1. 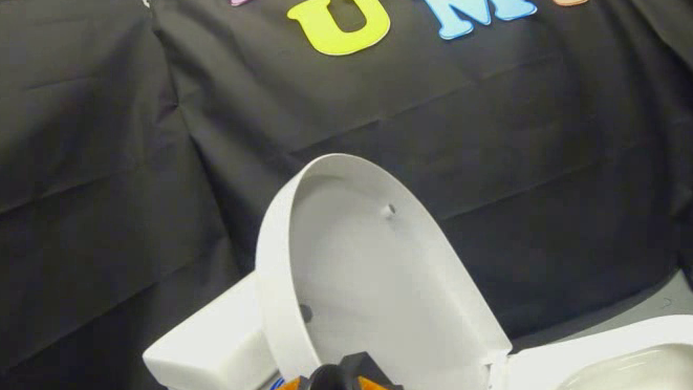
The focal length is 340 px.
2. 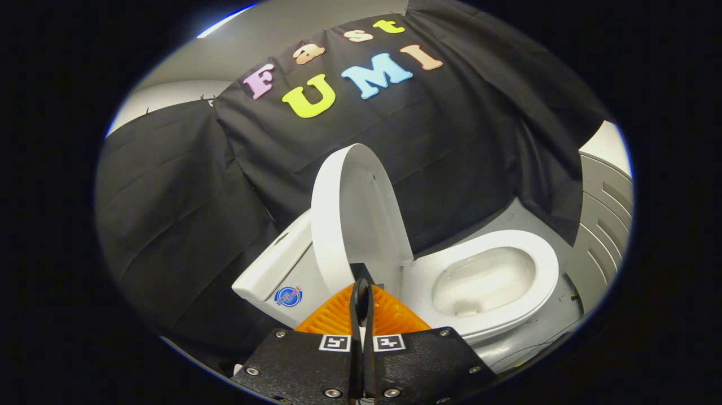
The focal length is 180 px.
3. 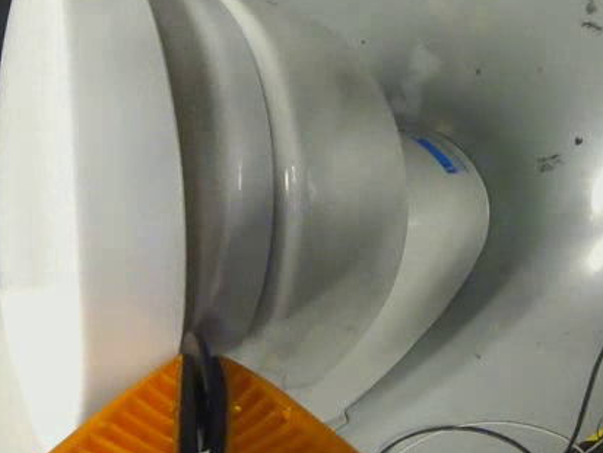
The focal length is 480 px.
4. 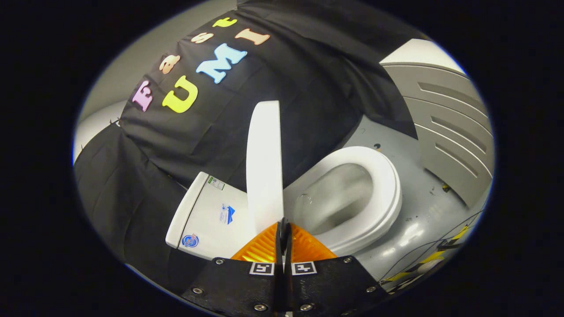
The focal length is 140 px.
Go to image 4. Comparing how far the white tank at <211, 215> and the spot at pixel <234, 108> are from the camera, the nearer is the white tank at <211, 215>.
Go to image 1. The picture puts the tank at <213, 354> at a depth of 0.186m.
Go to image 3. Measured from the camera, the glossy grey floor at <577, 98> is 0.422m away.
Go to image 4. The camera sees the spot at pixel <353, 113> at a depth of 1.105m.
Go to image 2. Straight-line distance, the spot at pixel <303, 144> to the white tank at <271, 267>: 0.947m.
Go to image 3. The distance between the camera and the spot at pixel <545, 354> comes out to 0.450m.
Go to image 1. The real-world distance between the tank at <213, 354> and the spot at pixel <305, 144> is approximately 0.955m.
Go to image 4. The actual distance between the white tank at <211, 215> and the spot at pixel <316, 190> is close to 0.348m.
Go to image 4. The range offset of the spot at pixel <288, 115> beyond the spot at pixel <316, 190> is 0.558m.
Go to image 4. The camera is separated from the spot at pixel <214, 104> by 0.896m.
